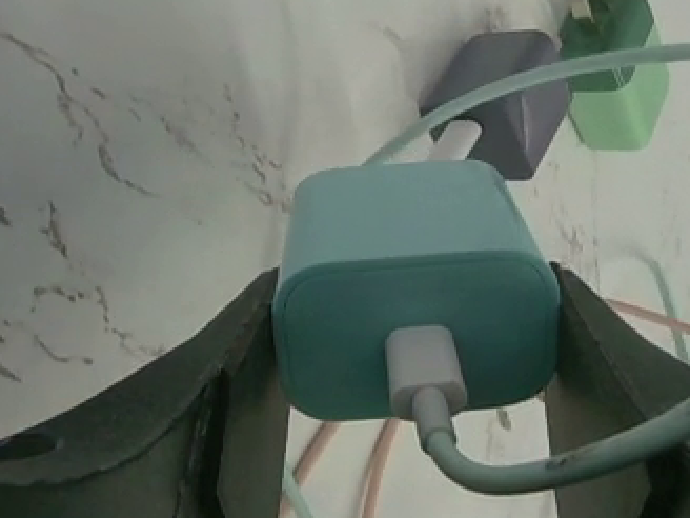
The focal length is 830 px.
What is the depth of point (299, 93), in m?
0.190
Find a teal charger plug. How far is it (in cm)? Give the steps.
Location: (413, 245)
Edge pixels: (275, 300), (554, 275)
Apparent size = sqrt((554 - 275)^2 + (300 - 275)^2) = 280 px
Real size: about 4.1 cm
Distance from the camera = focal length * real size / apparent size = 830 * 4.1 / 280 = 12.2 cm
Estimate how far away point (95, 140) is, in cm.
14.9
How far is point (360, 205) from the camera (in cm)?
13.9
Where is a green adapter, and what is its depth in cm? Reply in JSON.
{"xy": [615, 104], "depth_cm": 28.5}
